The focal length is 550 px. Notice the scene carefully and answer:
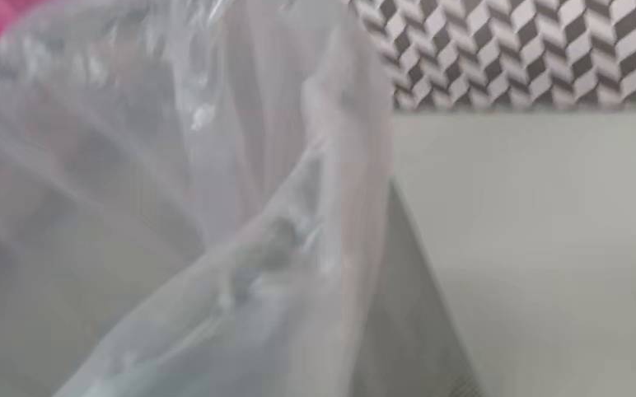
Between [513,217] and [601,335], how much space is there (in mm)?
131

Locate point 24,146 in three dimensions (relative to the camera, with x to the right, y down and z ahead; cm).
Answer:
(-12.9, -2.5, 30.7)

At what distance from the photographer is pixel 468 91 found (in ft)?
1.865

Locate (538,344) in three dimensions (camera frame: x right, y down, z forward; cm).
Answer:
(15.5, 9.7, 37.2)

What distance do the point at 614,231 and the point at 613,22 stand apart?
6.85 inches

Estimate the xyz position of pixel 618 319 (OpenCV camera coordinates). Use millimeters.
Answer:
(207, 81, 353)

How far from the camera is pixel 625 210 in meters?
0.404

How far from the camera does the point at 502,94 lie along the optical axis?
54.9 centimetres

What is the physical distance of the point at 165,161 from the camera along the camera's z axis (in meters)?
0.316

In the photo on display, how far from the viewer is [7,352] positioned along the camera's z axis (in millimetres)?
310

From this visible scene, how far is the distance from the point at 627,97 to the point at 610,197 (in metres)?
0.115

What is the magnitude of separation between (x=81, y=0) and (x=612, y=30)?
392mm

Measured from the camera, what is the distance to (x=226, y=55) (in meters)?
0.263

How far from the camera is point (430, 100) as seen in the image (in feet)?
1.992

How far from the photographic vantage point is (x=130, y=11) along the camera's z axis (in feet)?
0.906

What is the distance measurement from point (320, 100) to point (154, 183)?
0.549ft

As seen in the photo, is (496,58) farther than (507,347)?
Yes

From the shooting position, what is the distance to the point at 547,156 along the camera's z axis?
485 mm

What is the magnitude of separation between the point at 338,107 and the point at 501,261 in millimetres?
308
